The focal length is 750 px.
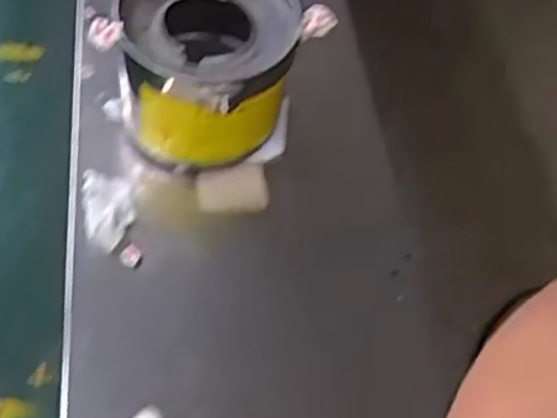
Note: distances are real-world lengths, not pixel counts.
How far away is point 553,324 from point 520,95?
1.77m

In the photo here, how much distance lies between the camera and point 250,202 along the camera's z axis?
606 millimetres

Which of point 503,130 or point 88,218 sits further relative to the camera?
point 503,130

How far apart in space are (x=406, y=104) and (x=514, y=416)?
5.591 feet

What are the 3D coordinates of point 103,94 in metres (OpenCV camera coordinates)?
(-0.153, -0.099, 0.637)

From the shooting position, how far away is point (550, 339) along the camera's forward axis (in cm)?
32.5

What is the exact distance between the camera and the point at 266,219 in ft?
2.01

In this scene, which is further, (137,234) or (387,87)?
(387,87)

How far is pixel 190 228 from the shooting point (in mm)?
596

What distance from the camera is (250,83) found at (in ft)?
1.73

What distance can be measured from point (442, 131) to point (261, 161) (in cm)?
147.6

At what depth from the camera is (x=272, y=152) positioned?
24.71 inches

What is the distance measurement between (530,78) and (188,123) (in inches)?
59.64

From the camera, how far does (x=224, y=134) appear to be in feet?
1.96

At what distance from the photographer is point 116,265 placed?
558 millimetres

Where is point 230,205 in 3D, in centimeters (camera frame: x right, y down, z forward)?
(-3.9, -0.3, 60.0)

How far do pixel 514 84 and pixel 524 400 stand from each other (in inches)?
70.05

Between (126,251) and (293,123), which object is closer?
(126,251)

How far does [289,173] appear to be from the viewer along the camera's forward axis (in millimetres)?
647

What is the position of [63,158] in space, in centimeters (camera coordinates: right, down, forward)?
(-19.4, -4.5, 66.1)

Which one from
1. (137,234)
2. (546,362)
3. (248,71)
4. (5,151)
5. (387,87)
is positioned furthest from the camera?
(387,87)

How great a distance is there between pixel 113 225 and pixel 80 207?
2.9 cm

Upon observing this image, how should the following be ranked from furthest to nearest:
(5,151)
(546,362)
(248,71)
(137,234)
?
(5,151)
(137,234)
(248,71)
(546,362)
